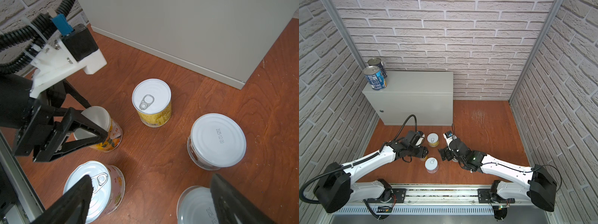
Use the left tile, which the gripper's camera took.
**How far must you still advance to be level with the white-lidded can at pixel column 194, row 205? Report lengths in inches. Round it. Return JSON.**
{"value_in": 1}

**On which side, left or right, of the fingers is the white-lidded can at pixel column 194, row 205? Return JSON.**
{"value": "right"}

